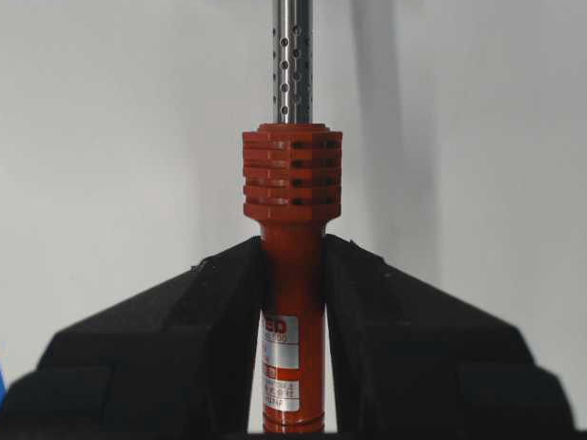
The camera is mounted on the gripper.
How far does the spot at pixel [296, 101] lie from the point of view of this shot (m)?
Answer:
0.152 meters
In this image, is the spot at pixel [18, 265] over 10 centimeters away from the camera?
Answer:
Yes
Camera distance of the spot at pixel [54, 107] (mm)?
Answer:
193 millimeters
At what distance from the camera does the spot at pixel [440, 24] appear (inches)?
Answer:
7.4 inches
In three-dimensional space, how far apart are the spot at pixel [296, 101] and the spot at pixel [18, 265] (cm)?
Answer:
12.0 centimeters
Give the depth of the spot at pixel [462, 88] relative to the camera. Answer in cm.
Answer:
19.4 centimeters
